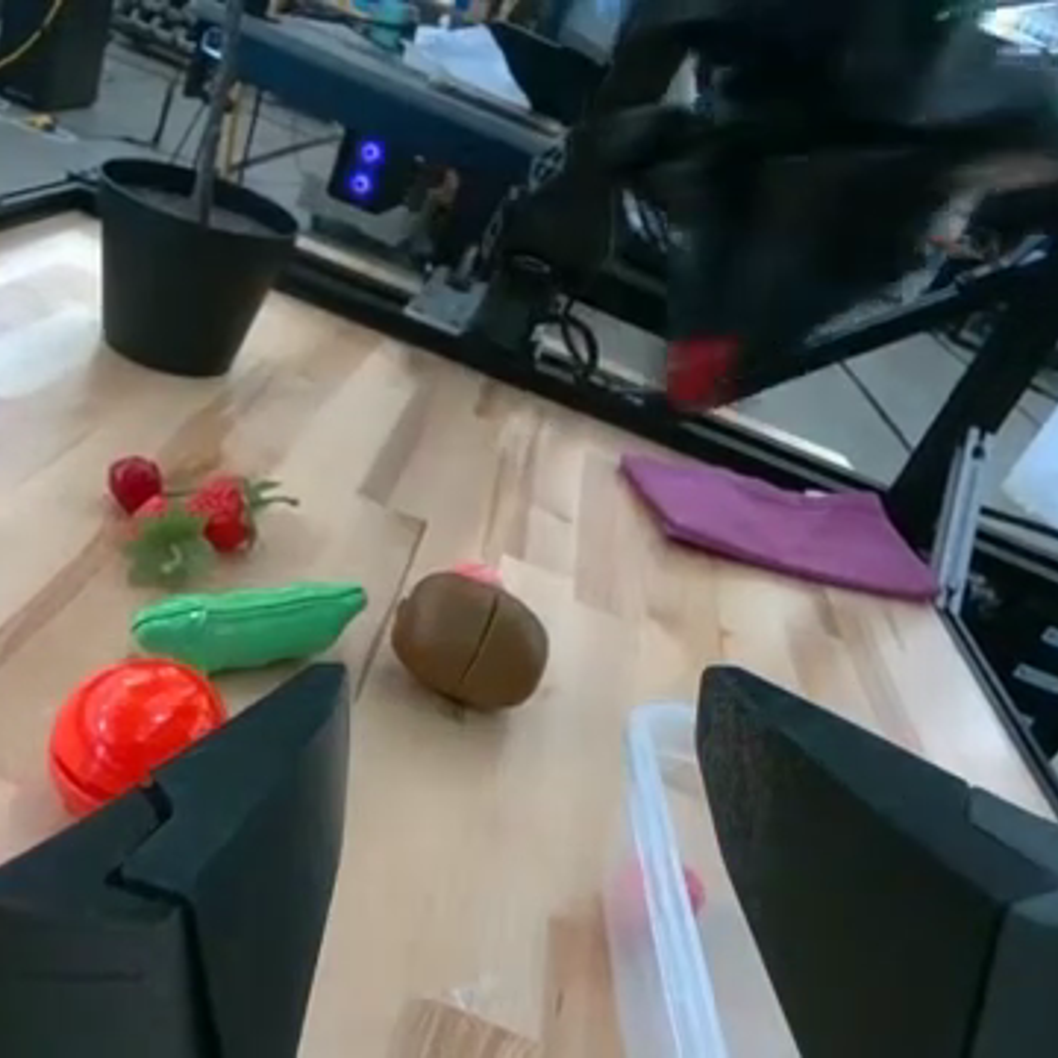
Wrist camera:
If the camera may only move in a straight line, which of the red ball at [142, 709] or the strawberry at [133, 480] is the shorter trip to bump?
the red ball
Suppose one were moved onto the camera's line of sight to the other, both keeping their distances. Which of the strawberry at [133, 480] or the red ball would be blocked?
the strawberry
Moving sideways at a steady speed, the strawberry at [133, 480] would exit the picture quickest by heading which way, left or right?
left
